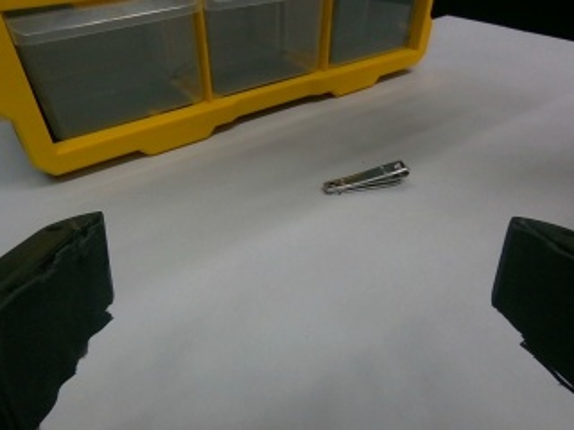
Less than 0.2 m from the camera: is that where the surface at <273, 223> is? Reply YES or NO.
NO
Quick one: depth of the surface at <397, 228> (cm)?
23.7 cm
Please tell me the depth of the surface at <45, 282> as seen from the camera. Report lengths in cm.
6.6 cm
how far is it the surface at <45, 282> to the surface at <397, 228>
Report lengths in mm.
202 mm
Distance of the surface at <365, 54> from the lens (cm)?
38.9 cm
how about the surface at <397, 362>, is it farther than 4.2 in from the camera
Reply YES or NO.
YES
